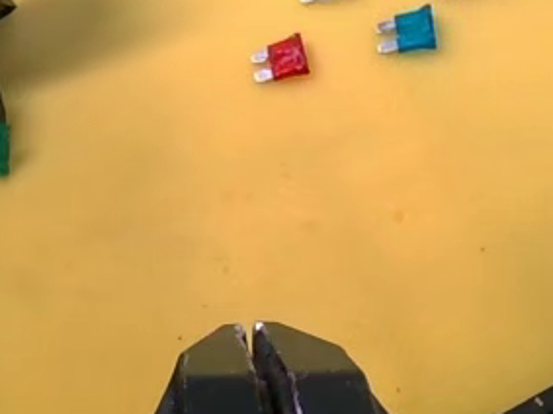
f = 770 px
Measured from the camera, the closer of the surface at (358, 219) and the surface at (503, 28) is the surface at (358, 219).
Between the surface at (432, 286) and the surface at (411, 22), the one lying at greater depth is the surface at (411, 22).
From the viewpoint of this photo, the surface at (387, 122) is 0.262 m away.
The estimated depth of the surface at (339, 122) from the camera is 0.266 m.
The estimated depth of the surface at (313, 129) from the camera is 0.265 m.
